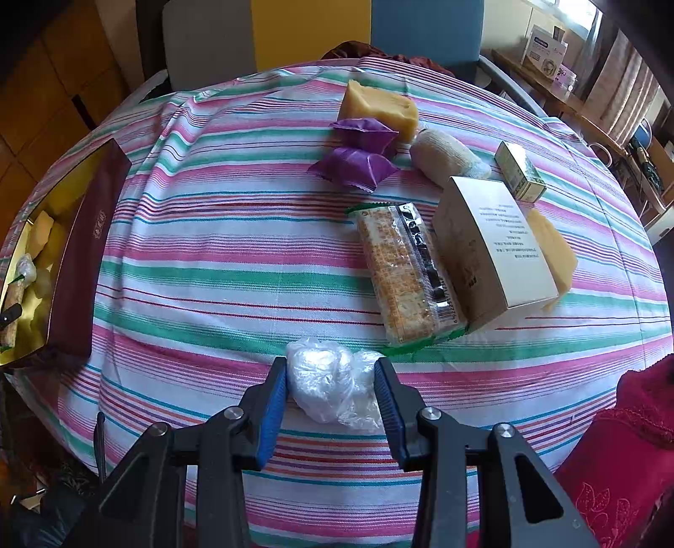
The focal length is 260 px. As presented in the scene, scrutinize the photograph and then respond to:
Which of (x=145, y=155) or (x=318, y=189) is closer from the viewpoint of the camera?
(x=318, y=189)

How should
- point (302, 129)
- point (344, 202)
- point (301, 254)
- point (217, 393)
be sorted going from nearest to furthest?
point (217, 393), point (301, 254), point (344, 202), point (302, 129)

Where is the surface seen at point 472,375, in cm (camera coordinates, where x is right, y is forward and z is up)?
(9.3, 14.7, -5.3)

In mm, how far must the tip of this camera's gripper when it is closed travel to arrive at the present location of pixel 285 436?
55

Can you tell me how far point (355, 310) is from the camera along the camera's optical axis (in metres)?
0.165

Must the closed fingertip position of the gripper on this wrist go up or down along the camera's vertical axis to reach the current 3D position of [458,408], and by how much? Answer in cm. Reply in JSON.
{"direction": "down", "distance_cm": 3.6}

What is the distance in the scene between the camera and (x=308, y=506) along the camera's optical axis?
11.6 centimetres

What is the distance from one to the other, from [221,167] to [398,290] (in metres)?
0.207

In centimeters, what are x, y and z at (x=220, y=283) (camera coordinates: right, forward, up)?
(-7.8, 17.3, 0.8)

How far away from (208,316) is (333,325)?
3.37 inches

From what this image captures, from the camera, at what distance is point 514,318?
13.6cm

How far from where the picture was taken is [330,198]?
20.3 centimetres

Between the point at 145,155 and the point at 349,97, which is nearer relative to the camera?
the point at 349,97

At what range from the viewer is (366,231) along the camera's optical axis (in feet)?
0.560

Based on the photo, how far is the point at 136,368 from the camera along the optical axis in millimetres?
145

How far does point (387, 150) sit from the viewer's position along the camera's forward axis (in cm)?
21.7

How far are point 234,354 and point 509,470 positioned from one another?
15.4 cm

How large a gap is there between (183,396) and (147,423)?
0.134 ft

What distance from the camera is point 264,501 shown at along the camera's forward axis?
0.117 meters

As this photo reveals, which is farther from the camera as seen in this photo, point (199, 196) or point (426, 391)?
point (199, 196)

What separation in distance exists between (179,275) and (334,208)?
5.26 inches

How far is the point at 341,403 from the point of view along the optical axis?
10.7 cm

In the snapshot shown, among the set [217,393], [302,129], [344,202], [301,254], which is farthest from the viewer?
[302,129]

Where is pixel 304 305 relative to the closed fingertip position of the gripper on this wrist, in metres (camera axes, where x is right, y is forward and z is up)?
(-0.018, 0.038, 0.029)

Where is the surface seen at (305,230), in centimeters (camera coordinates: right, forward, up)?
(-1.9, 19.0, 4.8)

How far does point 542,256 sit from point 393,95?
0.220 metres

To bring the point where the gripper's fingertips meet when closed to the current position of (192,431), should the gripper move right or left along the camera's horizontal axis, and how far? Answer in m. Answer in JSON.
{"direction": "left", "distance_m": 0.043}
